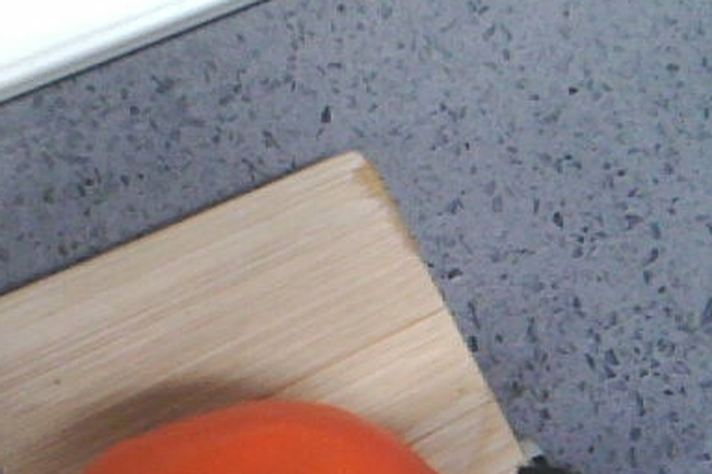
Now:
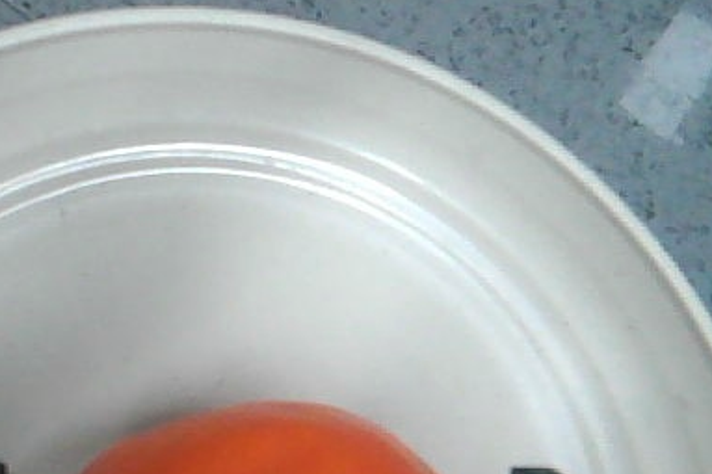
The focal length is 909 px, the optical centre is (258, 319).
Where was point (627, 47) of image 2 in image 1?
out of view
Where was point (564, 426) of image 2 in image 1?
out of view
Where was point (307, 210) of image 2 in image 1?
out of view
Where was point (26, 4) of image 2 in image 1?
out of view
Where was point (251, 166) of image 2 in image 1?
out of view
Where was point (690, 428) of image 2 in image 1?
out of view
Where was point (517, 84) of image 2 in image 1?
out of view
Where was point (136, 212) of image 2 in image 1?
out of view
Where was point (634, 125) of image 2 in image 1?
out of view
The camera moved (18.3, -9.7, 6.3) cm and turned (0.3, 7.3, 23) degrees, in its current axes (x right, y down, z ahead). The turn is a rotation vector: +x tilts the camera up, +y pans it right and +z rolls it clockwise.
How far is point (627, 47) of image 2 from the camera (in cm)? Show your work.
In image 1: out of view, so can't triangulate
Estimated depth ≈ 21.9 cm
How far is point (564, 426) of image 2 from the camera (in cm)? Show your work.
In image 1: out of view, so can't triangulate
Estimated depth ≈ 18.8 cm
